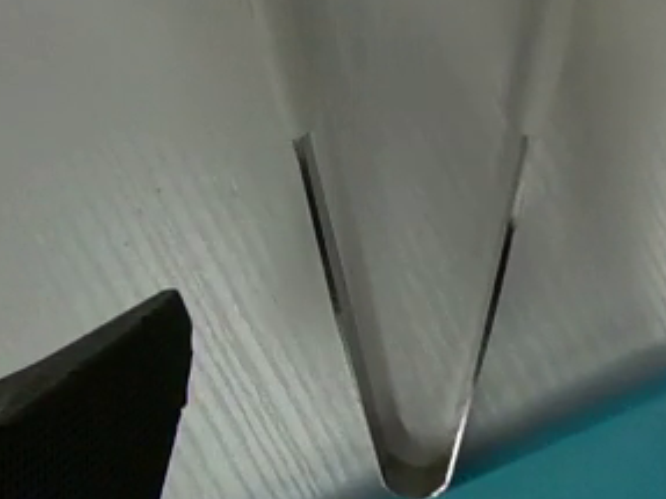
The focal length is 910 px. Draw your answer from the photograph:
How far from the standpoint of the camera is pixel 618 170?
18.4 cm

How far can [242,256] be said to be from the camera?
0.651 ft

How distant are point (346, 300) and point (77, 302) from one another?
58 mm

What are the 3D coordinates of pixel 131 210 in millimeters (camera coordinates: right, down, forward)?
(-42, -9, 199)

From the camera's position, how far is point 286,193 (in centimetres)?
19.4

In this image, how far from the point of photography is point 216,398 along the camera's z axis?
206mm

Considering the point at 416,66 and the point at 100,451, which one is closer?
the point at 100,451

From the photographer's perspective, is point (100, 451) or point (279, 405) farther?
point (279, 405)

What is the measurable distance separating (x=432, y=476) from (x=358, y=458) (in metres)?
0.017

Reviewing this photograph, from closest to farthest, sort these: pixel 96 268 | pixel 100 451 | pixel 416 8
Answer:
1. pixel 100 451
2. pixel 416 8
3. pixel 96 268

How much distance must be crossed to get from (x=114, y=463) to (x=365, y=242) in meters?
0.083

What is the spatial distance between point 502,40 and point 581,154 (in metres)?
0.029

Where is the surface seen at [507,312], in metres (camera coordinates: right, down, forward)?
(0.038, 0.013, 0.194)

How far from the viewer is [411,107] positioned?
18.7 cm

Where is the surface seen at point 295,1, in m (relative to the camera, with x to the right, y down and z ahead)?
(-0.007, -0.051, 0.185)

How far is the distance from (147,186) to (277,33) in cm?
4.3

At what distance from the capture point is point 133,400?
132mm

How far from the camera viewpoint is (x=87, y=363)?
0.119 m

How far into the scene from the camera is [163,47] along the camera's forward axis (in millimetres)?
191

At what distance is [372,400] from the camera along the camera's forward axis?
0.202 meters

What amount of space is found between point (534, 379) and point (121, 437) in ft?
0.327

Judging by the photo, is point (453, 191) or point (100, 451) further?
point (453, 191)

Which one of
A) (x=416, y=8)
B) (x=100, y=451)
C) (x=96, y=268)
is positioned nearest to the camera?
(x=100, y=451)
